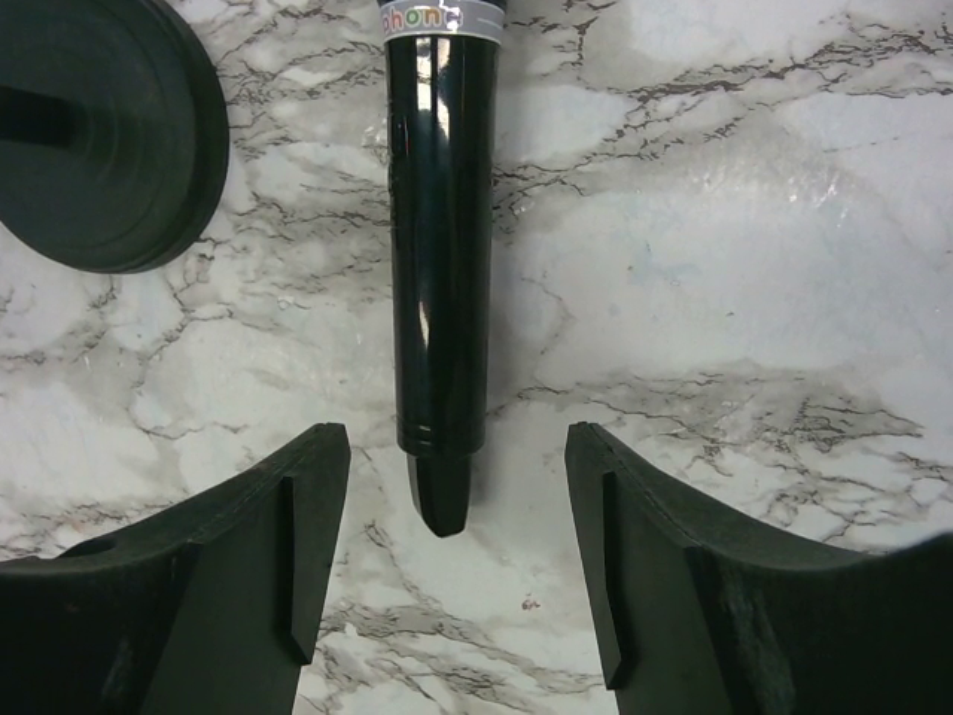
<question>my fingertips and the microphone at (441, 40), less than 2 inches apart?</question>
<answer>no</answer>
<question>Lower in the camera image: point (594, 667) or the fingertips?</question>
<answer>point (594, 667)</answer>
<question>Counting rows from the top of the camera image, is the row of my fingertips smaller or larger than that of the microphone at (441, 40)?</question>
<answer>larger</answer>
